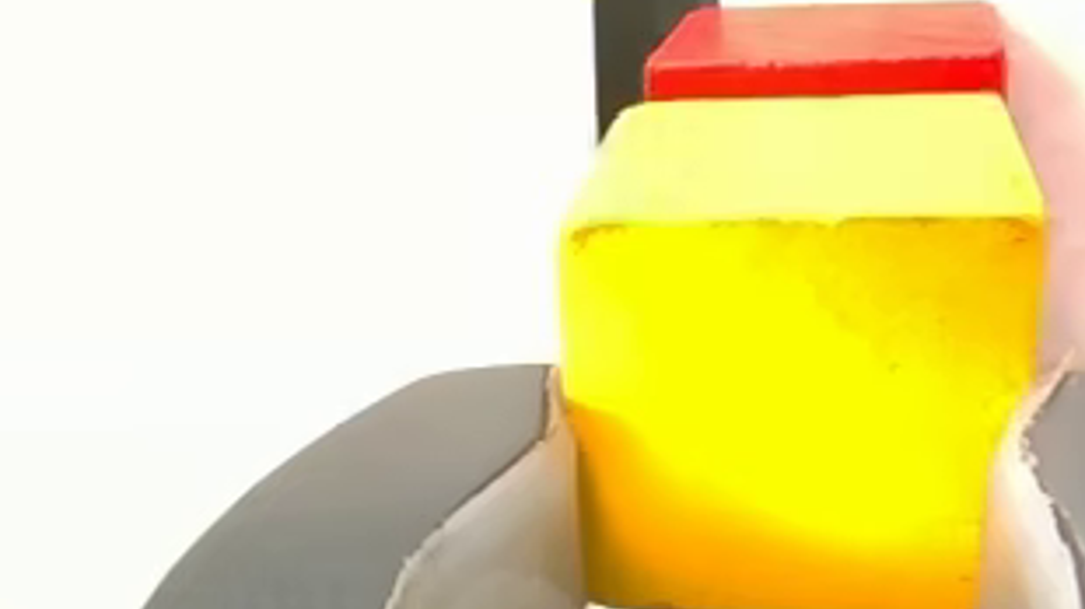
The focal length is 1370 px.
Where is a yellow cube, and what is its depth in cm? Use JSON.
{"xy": [803, 281], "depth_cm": 10.7}
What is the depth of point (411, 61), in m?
0.201
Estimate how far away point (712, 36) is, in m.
0.170
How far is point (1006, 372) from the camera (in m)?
0.106
